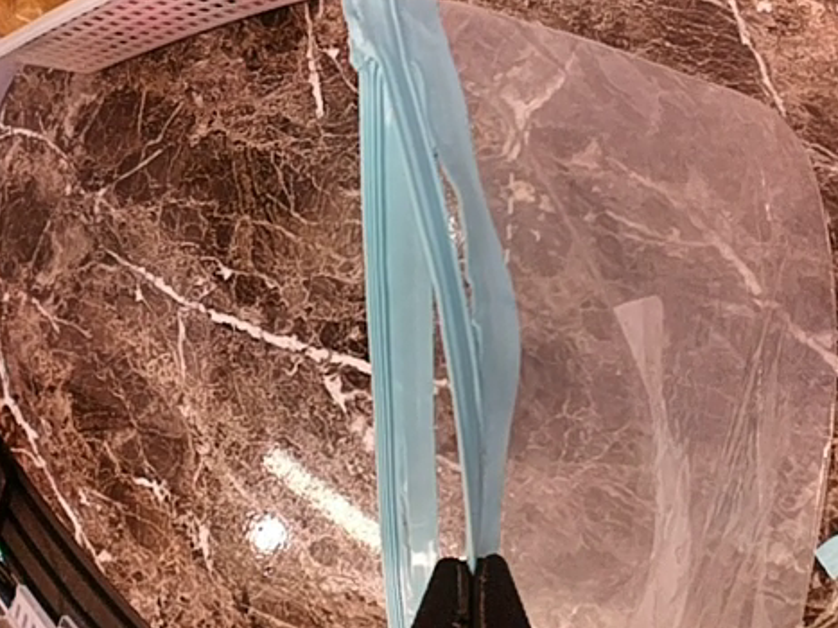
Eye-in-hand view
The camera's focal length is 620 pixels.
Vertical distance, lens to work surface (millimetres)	269
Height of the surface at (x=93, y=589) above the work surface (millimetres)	0
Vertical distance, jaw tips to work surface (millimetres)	171
